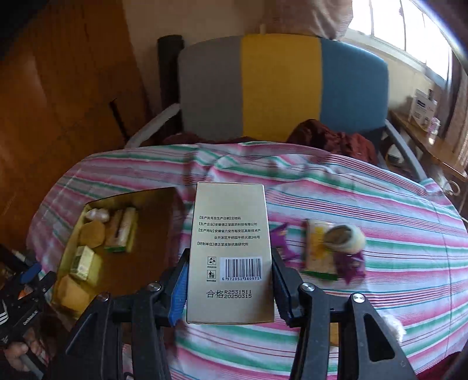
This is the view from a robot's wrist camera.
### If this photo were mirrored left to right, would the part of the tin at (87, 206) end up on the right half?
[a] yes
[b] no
a

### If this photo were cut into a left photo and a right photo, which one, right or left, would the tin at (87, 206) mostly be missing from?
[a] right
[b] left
a

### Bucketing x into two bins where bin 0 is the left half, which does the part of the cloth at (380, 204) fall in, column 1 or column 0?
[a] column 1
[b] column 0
a

